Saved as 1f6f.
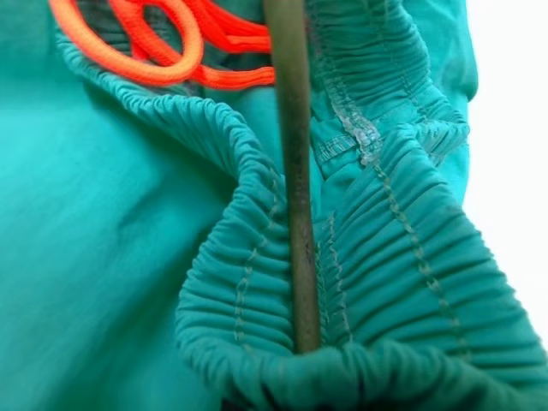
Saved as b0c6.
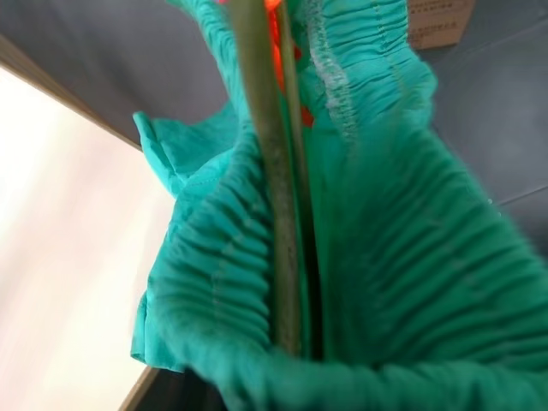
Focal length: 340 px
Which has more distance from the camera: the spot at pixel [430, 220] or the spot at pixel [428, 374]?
spot at pixel [430, 220]
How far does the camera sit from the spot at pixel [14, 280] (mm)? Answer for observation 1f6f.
103
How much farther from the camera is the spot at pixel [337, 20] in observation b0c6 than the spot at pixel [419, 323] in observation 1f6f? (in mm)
50
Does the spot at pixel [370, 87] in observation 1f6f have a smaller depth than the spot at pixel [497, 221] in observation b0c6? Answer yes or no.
no
